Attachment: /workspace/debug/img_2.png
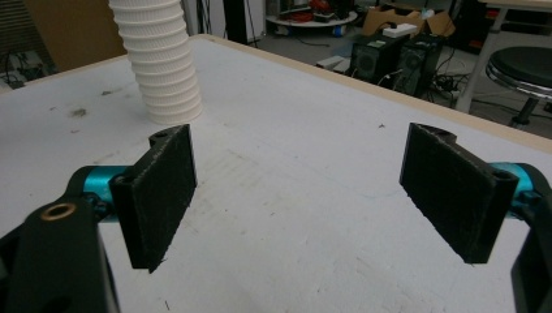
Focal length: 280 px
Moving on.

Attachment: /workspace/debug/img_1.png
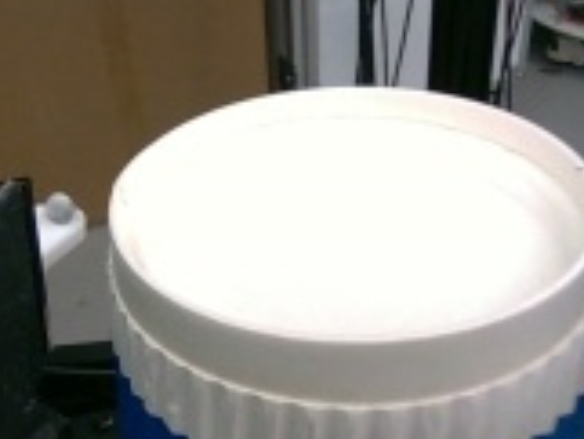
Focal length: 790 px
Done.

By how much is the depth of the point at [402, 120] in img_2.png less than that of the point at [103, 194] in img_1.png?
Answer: 1483 mm
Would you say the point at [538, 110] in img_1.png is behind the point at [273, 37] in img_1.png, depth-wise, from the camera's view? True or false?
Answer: True
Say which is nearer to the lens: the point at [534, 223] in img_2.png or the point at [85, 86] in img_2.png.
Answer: The point at [534, 223] in img_2.png
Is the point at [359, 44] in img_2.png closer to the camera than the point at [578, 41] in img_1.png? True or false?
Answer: True
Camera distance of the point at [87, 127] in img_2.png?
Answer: 392 mm
